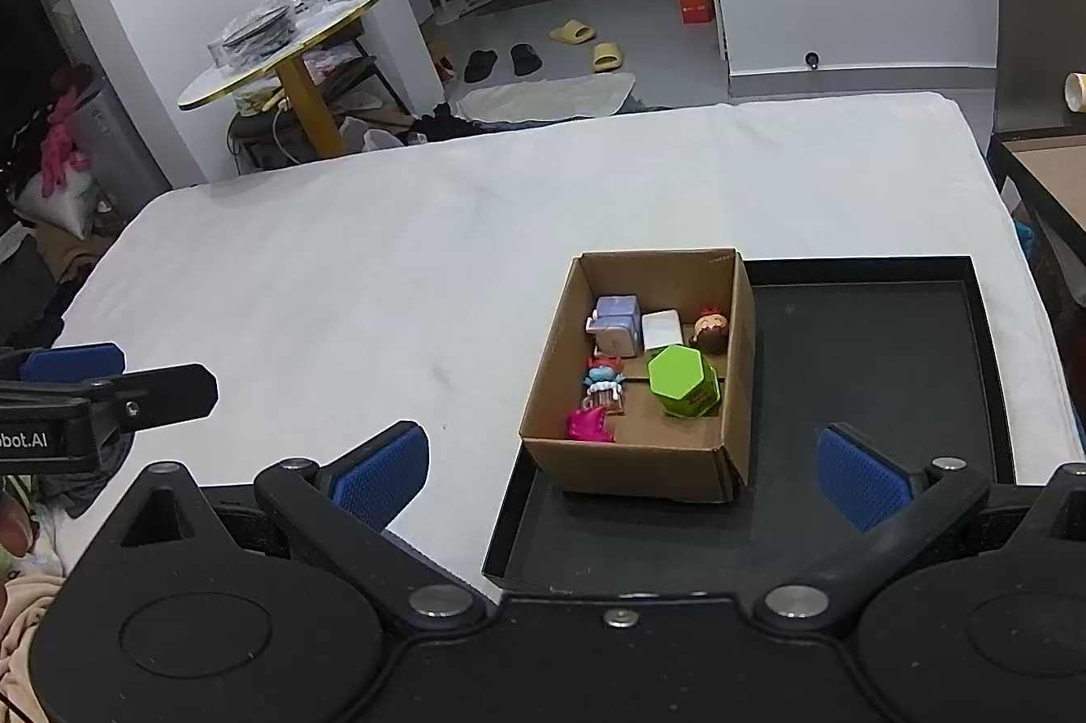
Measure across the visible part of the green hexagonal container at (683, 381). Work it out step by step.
Real size ≈ 5.8 cm
Edges: (681, 345), (686, 418)
Size in pixels = sqrt((686 - 681)^2 + (418 - 345)^2) = 73 px
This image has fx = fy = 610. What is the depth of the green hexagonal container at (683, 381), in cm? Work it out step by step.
Depth = focal length * real size / size in pixels = 610 * 5.8 / 73 = 48.5 cm
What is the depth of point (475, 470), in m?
0.49
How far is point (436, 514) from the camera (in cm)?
47.0
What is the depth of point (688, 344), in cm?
52.4
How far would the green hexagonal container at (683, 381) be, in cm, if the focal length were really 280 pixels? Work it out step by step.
Depth = focal length * real size / size in pixels = 280 * 5.8 / 73 = 22.2 cm
